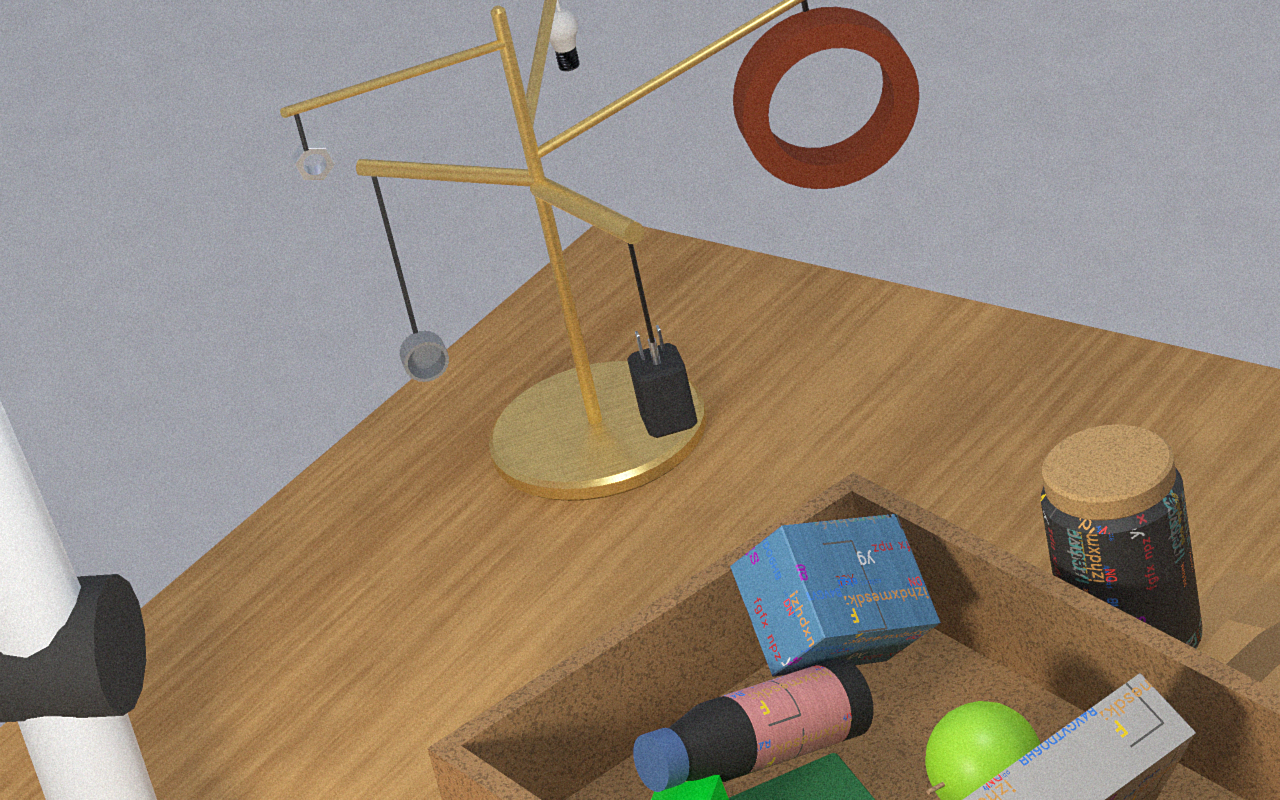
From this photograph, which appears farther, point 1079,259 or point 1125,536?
point 1079,259

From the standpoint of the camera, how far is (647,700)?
6.518 feet

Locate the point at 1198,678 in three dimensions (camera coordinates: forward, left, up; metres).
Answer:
(1.848, -0.280, -0.139)

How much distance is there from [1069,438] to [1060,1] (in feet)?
6.547

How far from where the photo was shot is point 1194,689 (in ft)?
6.089

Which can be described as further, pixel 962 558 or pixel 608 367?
pixel 608 367

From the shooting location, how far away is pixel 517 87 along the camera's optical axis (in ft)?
6.965

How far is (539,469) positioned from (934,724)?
360mm

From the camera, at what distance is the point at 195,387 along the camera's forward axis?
3571mm

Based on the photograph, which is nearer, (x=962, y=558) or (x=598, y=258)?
(x=962, y=558)

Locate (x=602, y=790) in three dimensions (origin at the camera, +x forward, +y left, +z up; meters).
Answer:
(1.973, 0.020, -0.209)

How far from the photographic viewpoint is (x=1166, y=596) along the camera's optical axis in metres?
1.938

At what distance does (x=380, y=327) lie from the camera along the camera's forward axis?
141.67 inches

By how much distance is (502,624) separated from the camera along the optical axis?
2.121 metres

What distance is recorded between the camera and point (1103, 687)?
1924 millimetres

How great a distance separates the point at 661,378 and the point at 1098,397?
0.893ft

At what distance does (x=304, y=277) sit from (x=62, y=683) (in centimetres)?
188.4
